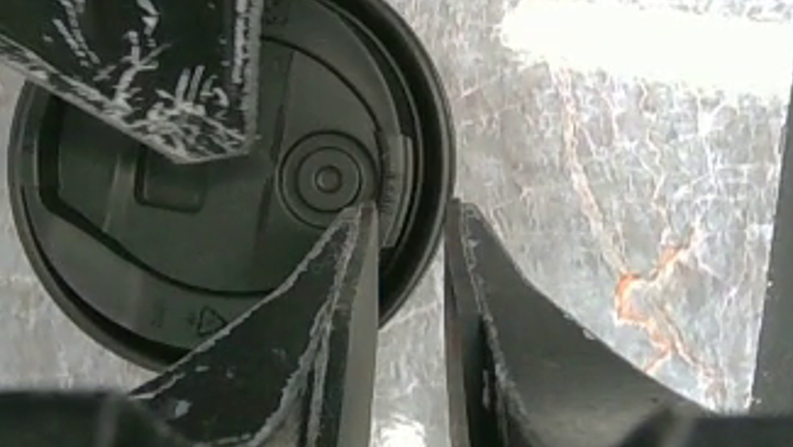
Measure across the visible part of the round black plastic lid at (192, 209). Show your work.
Actual size ≈ 8.2 cm
Opposite edges: (48, 287), (438, 79)
Size in the image = √((438 - 48)² + (287 - 79)²) = 442 px
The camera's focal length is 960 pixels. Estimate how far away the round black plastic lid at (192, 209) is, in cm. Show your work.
Depth = focal length × actual size / size in the image = 960 × 8.2 / 442 = 17.8 cm
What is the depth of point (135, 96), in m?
0.137
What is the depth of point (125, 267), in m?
0.175
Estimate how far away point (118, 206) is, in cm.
17.5
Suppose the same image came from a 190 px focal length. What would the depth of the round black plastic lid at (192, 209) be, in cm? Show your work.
Depth = focal length × actual size / size in the image = 190 × 8.2 / 442 = 3.5 cm
